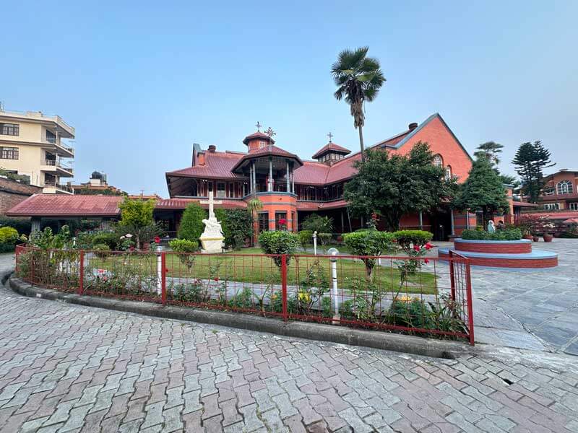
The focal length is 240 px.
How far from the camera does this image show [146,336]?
11.5ft

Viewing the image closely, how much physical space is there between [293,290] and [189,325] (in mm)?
2012

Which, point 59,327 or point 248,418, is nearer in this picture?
point 248,418

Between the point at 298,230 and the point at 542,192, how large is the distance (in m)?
44.1

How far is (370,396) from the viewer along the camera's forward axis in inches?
85.6

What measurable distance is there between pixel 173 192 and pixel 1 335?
23.7 m

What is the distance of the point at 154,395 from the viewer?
223cm

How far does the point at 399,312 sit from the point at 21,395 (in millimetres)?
4235

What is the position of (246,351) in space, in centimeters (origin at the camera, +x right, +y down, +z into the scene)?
(-54, 171, 303)

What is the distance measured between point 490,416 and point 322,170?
24.7 metres

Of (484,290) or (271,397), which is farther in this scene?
(484,290)

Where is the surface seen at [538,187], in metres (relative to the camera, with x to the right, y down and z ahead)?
(37.76, -4.43, 36.38)

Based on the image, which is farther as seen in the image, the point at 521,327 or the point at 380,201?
the point at 380,201

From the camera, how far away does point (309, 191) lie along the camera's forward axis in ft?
77.0

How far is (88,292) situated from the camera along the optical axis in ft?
17.2

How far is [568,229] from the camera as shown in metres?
21.8

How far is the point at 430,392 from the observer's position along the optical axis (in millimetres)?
2209

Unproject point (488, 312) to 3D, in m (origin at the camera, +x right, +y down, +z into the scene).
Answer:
(3.48, 1.67, 4.20)

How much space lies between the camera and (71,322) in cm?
410

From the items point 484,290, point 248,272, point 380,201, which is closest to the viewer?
point 484,290

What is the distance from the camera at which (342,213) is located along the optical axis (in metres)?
21.1

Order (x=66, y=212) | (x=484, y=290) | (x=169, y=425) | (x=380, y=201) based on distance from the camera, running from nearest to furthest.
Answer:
(x=169, y=425)
(x=484, y=290)
(x=380, y=201)
(x=66, y=212)

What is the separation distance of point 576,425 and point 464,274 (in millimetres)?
1536
